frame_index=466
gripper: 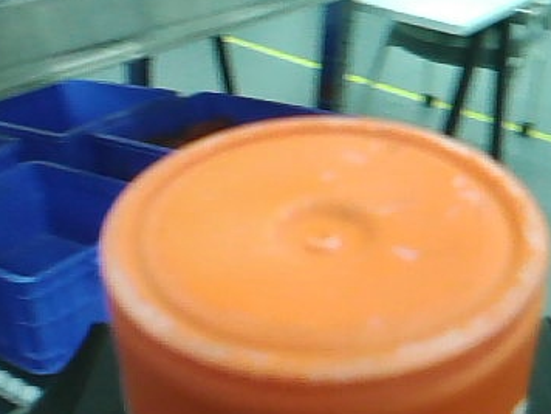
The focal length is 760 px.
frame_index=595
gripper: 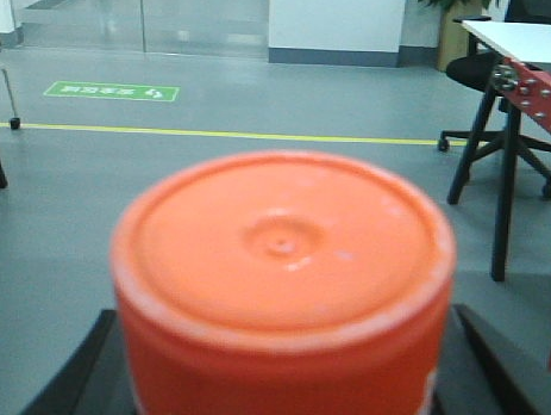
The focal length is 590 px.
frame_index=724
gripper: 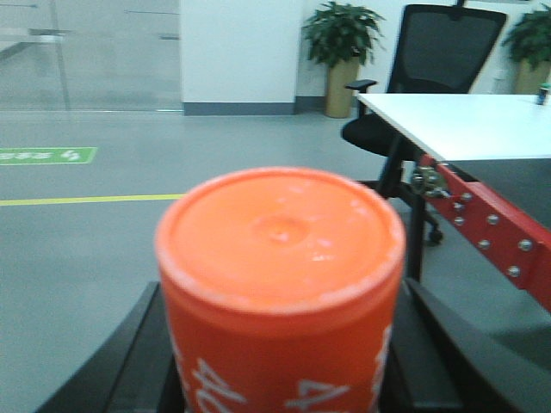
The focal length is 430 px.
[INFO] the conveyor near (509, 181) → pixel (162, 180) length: 2087 millimetres
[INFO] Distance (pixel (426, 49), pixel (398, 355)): 2375 millimetres
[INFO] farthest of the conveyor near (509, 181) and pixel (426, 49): pixel (426, 49)
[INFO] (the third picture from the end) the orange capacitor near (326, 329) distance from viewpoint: 72 millimetres
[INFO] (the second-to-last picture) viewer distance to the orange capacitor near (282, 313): 71 millimetres
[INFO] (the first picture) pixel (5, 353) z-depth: 1244 millimetres
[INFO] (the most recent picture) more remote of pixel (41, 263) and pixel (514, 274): pixel (41, 263)
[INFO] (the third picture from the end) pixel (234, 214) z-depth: 85 millimetres
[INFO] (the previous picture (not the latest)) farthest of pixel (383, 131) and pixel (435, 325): pixel (383, 131)
